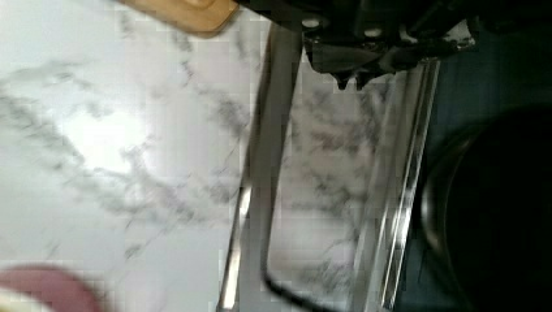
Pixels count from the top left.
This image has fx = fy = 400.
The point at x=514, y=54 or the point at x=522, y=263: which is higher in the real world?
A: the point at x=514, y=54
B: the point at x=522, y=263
B

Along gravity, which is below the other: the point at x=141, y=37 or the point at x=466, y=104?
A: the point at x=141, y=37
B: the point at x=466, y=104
A

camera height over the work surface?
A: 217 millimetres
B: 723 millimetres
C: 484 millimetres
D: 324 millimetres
D

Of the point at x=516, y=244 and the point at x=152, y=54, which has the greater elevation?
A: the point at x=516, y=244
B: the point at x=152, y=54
A

